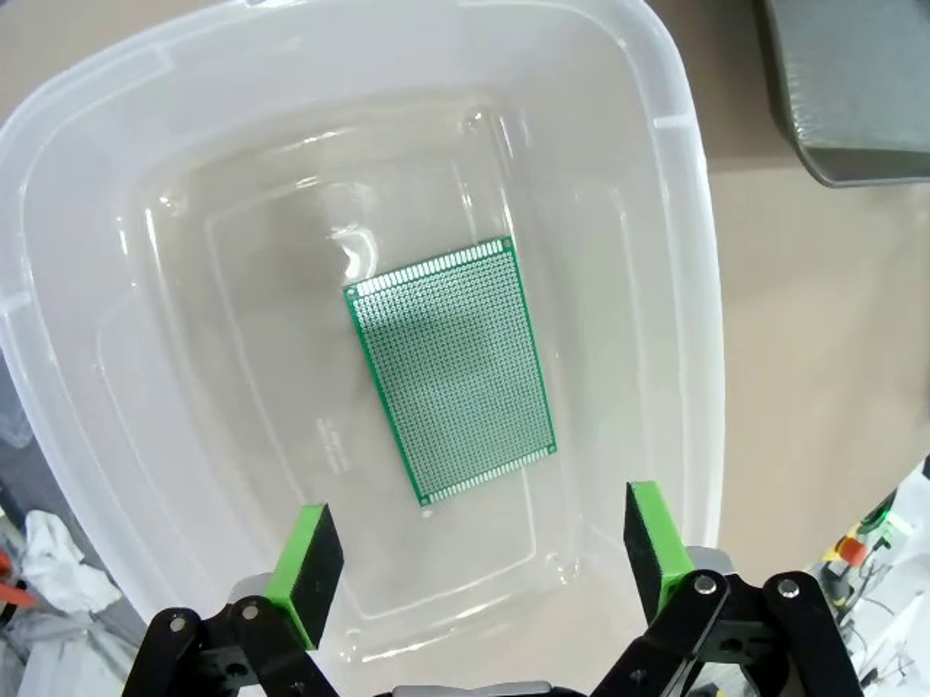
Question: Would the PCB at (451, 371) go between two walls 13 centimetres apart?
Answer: Yes.

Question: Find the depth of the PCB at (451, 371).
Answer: About 25 centimetres.

